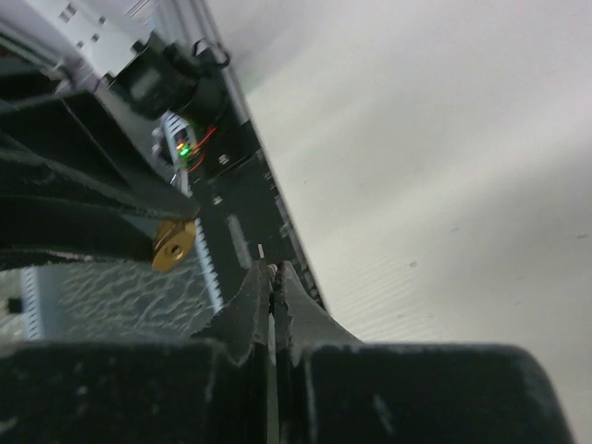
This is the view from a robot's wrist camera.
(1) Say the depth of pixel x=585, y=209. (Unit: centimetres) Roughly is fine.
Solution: 34
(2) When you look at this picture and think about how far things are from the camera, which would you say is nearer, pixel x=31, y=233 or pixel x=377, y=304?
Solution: pixel x=31, y=233
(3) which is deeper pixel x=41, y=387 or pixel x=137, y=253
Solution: pixel x=137, y=253
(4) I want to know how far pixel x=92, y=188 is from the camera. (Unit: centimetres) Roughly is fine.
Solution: 16
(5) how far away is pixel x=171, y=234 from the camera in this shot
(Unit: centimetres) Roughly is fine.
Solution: 20
